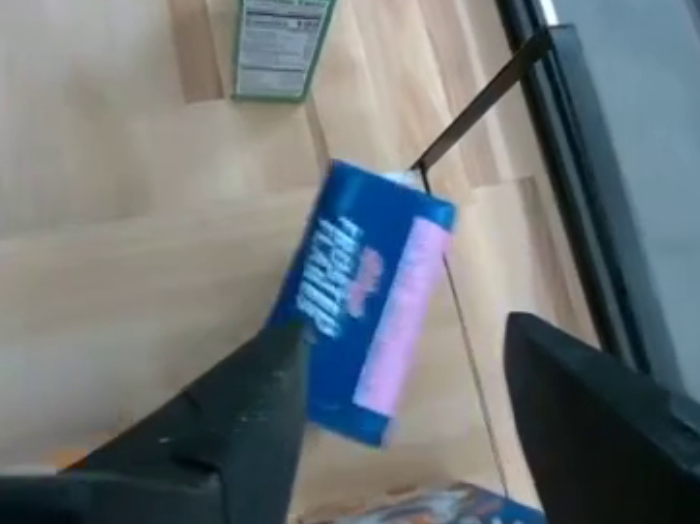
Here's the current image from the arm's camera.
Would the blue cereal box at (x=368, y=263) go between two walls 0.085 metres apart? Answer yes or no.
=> Yes.
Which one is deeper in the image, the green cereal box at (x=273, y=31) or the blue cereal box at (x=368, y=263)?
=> The green cereal box.
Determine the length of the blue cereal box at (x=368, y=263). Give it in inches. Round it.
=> 3 inches.
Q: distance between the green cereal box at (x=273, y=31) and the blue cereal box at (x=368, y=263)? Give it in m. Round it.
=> 0.16 metres.
